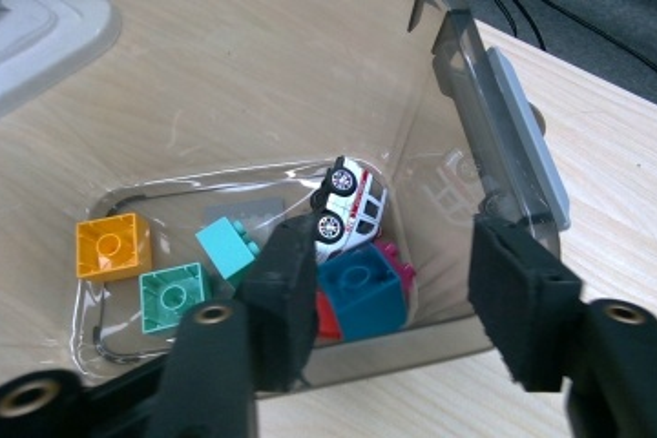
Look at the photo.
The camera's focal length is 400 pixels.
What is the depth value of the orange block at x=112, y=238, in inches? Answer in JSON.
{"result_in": 8.7}
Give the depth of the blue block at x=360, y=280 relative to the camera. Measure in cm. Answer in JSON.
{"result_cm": 20.8}
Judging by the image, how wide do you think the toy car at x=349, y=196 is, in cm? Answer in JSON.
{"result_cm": 4.1}
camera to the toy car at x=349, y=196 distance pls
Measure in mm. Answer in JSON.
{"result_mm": 218}
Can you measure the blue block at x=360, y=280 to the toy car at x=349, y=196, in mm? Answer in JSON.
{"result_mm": 46}
